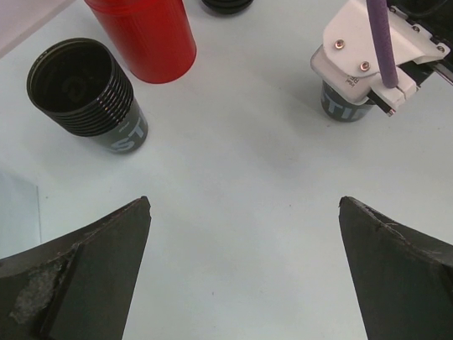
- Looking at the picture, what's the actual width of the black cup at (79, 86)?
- My estimate is 8.7 centimetres.
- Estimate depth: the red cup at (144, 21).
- I'd estimate 36.7 centimetres.
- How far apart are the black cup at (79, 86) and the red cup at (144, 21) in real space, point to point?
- Looks like 10.6 centimetres.
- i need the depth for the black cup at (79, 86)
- I'd say 37.5 centimetres.
